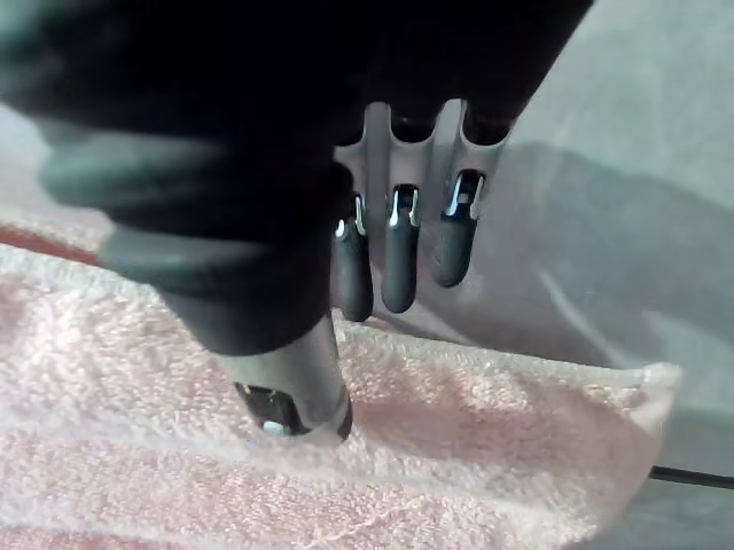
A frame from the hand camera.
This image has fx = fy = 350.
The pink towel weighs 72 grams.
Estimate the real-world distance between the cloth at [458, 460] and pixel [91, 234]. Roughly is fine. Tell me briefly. It's about 150mm.
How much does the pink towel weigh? The pink towel weighs 72 grams.
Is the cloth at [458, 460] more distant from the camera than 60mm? Yes.
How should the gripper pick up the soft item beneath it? Pinch a fold or edge gently
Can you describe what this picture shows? A robotic hand with dark fingertips reaches down over a pale pink towel lying on a grey surface.
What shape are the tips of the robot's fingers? Rounded, like small capsules
